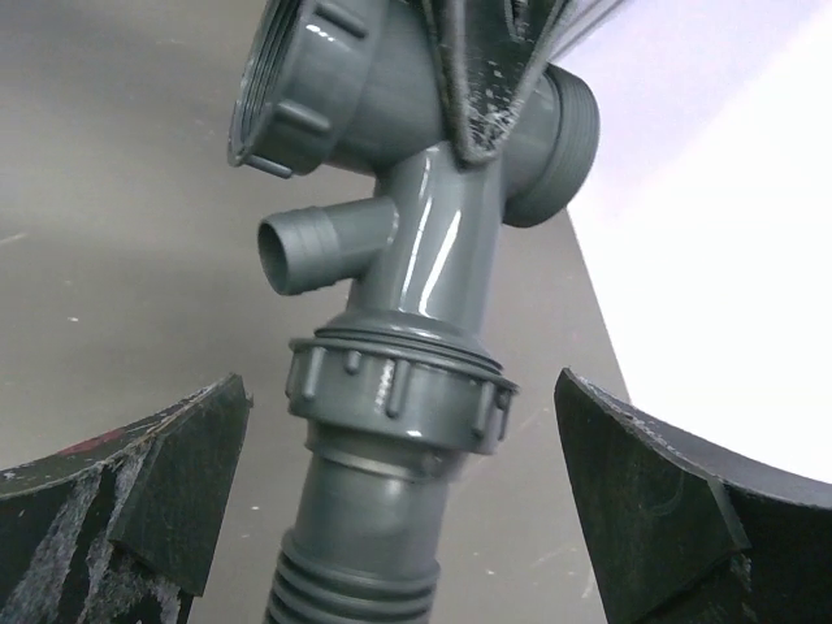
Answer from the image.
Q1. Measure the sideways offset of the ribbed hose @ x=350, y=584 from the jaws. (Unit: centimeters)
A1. 1.2 to the left

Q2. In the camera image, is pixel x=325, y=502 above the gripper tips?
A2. no

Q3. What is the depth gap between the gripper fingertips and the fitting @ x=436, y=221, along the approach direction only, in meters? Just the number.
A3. 0.031

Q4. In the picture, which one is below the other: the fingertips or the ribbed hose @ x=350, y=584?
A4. the ribbed hose @ x=350, y=584

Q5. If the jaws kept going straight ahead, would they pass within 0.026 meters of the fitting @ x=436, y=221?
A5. no

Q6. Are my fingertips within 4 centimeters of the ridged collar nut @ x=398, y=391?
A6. yes

